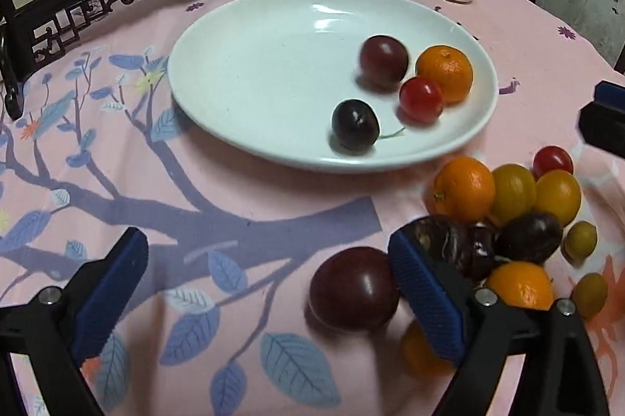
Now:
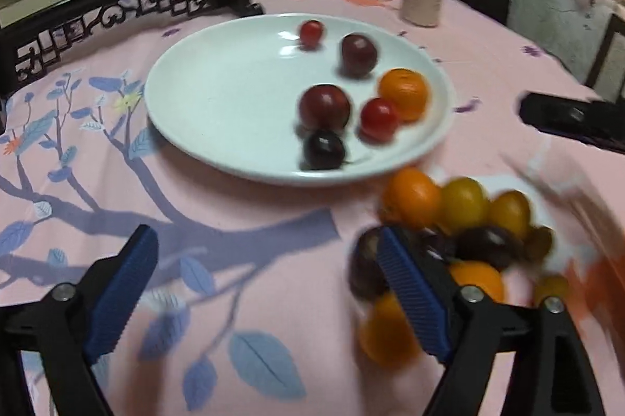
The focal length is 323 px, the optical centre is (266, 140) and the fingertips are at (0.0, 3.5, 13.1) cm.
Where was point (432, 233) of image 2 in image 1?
[482, 226]
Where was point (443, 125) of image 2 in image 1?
[490, 108]
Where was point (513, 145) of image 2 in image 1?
[555, 131]
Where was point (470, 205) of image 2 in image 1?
[521, 195]
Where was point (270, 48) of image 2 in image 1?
[301, 21]
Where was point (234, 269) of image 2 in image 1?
[266, 264]
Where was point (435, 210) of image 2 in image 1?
[489, 201]
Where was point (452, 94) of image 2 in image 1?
[495, 75]
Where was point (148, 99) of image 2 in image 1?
[172, 77]
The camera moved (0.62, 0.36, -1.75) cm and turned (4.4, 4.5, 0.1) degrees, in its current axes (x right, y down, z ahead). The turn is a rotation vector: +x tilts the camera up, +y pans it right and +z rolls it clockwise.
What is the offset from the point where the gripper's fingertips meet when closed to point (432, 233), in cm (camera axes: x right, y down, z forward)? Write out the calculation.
Match in image 1: (482, 226)
Lens distortion: too large to triangulate
Estimated depth ~ 15.2 cm
Right of the camera ~ 9.0 cm
Down from the camera ~ 5.0 cm
Offset = (right, down, depth) - fingertips = (9.0, 5.0, 15.2) - (0.0, 3.5, 13.1) = (9.0, 1.5, 2.1) cm
If I closed now, would that point be between the fingertips? no
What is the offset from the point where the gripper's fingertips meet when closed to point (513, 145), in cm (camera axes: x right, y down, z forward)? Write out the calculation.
Match in image 1: (555, 131)
Lens distortion: too large to triangulate
Estimated depth ~ 22.5 cm
Right of the camera ~ 22.0 cm
Down from the camera ~ 0.4 cm
Offset = (right, down, depth) - fingertips = (22.0, 0.4, 22.5) - (0.0, 3.5, 13.1) = (22.0, -3.1, 9.4) cm
If I closed now, would that point be between the fingertips? no
